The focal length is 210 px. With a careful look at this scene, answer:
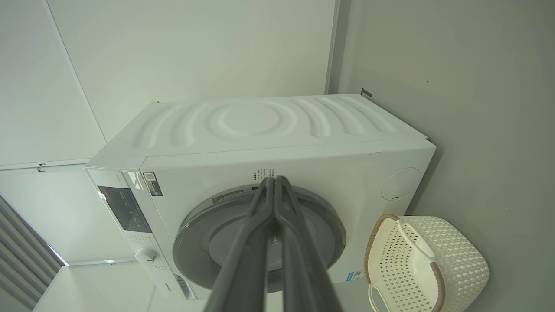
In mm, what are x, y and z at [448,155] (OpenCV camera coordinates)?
(371, 1, 456)

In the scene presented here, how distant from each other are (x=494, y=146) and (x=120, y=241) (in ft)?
5.209

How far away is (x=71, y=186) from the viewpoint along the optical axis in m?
0.967

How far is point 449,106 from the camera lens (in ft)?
1.440

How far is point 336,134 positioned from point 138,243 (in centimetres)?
50.0

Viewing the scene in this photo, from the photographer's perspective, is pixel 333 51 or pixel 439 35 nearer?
pixel 439 35

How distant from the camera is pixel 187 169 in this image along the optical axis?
0.383m

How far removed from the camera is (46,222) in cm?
103.7

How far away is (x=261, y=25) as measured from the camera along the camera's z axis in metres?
0.814

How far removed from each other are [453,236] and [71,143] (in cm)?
131.1

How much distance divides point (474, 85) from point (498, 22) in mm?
105

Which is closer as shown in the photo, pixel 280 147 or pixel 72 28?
pixel 280 147

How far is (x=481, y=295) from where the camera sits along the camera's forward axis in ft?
1.379

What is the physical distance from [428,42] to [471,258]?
0.460 meters

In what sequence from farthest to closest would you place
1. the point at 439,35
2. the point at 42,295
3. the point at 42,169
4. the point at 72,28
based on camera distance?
the point at 42,295, the point at 42,169, the point at 72,28, the point at 439,35

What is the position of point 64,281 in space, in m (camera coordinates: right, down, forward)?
(-1.199, 0.713, 1.150)

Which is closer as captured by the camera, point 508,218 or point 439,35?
point 508,218

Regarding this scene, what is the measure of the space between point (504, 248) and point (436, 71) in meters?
0.372

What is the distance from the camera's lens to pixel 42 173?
90.7 cm

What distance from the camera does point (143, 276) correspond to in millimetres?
1242

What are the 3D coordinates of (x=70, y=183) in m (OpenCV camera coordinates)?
(-0.948, 0.131, 0.959)

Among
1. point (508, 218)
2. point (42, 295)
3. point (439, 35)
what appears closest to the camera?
point (508, 218)

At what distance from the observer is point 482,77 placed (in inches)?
14.62
